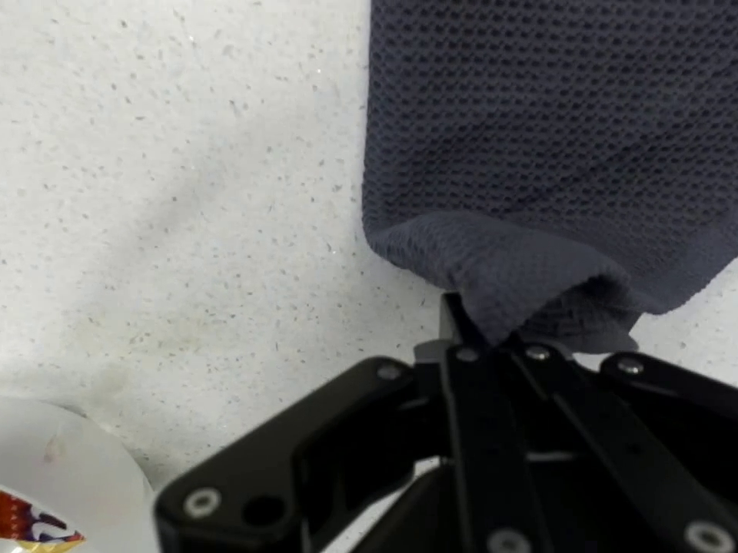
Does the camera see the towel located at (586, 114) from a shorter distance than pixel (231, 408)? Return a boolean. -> True
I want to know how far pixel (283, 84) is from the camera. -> 9.5 in.
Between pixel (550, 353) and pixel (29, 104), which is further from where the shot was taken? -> Pixel (29, 104).
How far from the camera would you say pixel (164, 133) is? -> 9.9 in.
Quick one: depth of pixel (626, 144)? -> 9.5 in.
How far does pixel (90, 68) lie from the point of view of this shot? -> 9.4 in.
